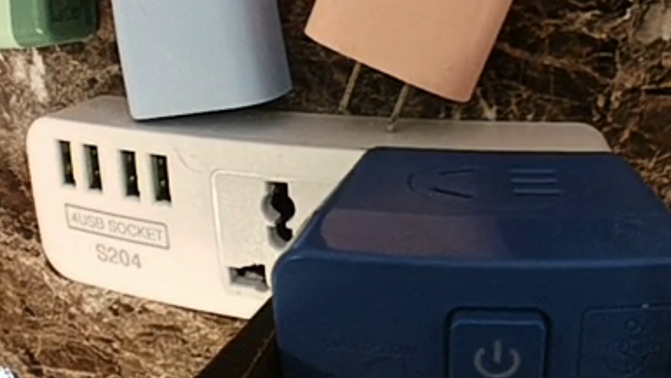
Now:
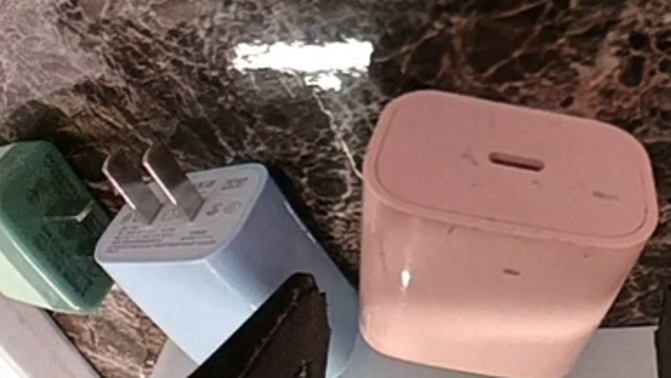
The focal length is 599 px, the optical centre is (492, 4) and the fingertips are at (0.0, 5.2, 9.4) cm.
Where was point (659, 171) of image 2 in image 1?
out of view
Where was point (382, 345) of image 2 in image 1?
[317, 32]
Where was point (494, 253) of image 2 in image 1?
out of view
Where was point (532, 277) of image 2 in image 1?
out of view
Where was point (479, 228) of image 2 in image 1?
out of view
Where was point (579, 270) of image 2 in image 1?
out of view
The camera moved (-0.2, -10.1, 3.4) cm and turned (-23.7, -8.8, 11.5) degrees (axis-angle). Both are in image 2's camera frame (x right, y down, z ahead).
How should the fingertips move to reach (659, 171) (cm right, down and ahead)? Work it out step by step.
In image 1: out of view, so can't triangulate
Estimated depth ≈ 10.2 cm
Right of the camera ≈ 3.0 cm
Down from the camera ≈ 3.0 cm
Offset = (right, down, depth) - fingertips = (3.0, 3.0, 10.2) - (0.0, 5.2, 9.4) = (3.0, -2.2, 0.8) cm
Would the fingertips close on that exact spot? no
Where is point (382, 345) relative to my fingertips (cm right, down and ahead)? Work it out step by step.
In image 1: (317, 32)
Lens distortion: too large to triangulate
Estimated depth ≈ 9.1 cm
Right of the camera ≈ -1.9 cm
Down from the camera ≈ 5.9 cm
Offset = (right, down, depth) - fingertips = (-1.9, 5.9, 9.1) - (0.0, 5.2, 9.4) = (-1.9, 0.7, -0.3) cm
Would the fingertips close on that exact spot? yes
